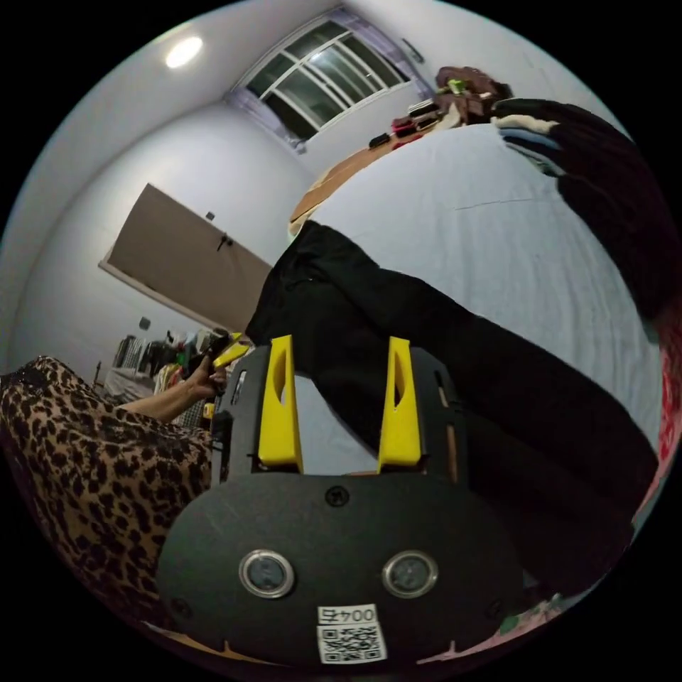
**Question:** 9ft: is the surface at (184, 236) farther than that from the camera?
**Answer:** no

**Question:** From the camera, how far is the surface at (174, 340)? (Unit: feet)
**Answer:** 5.1

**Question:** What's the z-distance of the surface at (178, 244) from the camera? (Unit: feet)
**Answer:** 4.8

